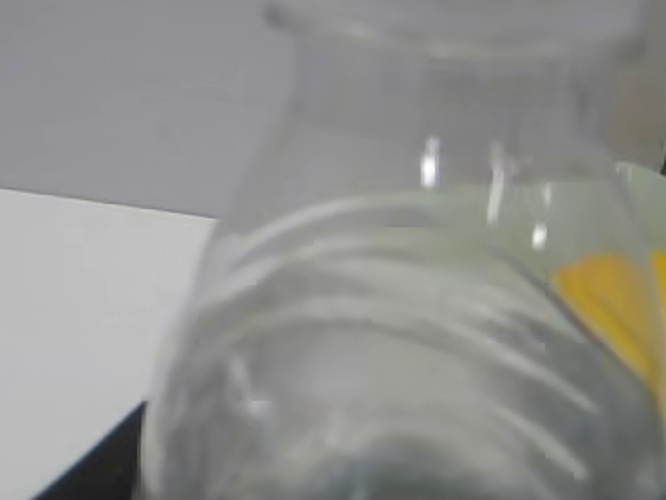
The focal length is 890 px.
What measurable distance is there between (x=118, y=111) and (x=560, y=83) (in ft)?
0.627

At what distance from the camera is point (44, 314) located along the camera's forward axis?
0.341m

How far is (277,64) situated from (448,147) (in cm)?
8.0

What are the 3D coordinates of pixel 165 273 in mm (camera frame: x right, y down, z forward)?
(-69, 10, 368)

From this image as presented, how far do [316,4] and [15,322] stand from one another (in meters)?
0.169

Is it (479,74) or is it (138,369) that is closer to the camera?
(138,369)

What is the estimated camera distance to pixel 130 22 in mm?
370

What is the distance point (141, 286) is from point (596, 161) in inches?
7.69

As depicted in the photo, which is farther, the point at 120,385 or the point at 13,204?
the point at 13,204

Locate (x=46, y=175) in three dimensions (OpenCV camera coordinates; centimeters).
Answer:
(-13.2, -3.4, 41.7)

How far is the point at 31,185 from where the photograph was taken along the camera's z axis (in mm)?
421

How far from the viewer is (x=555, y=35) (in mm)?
351

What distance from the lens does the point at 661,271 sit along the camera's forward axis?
298mm

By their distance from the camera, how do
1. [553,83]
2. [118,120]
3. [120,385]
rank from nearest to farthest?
[120,385] < [553,83] < [118,120]

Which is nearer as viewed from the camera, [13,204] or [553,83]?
[553,83]

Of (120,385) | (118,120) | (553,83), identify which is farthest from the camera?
(118,120)

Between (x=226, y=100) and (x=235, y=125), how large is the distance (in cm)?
1.2

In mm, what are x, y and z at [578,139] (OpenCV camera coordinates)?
(104, -47, 370)

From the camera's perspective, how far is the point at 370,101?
376 mm

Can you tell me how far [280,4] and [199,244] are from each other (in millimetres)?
108

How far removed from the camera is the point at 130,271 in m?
0.368

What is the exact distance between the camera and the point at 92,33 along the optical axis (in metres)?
0.376

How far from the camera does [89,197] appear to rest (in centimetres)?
41.9
